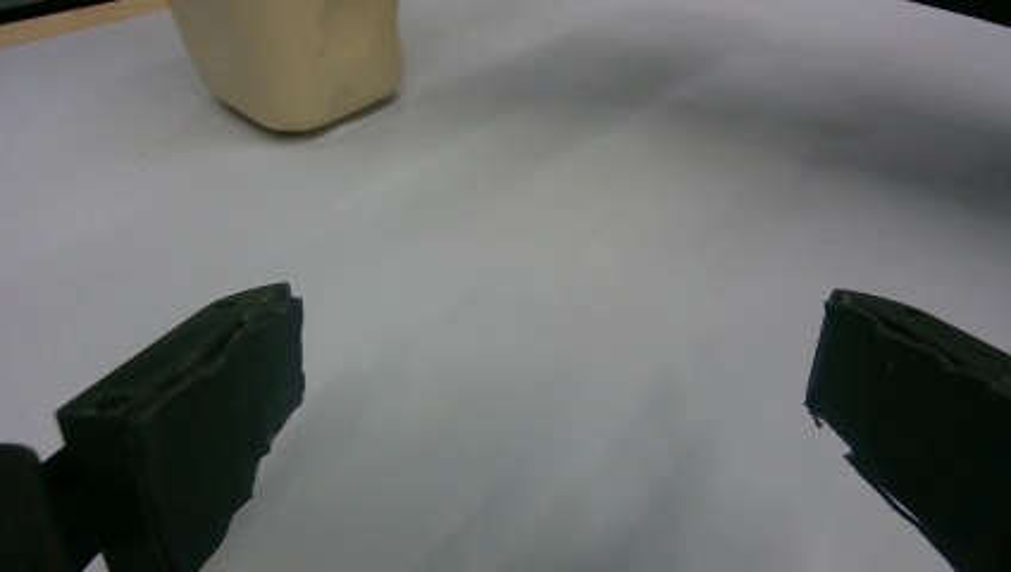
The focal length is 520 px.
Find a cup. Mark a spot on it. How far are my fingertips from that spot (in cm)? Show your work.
Where the fingertips would meet: at (551, 295), depth ≈ 11.2 cm
Cup: at (294, 53), depth ≈ 21.6 cm
Ahead = object depth - fingertip depth = 21.6 - 11.2 = 10.4 cm
Right of the fingertips ≈ -9.9 cm
Down from the fingertips ≈ -10.0 cm
Straight-line distance = √(ahead² + right² + down²) = √(10.4² + (-9.9)² + (-10.0)²) = 17.5 cm
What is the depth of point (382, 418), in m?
0.154
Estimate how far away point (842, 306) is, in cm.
8.0
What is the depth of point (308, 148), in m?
0.244
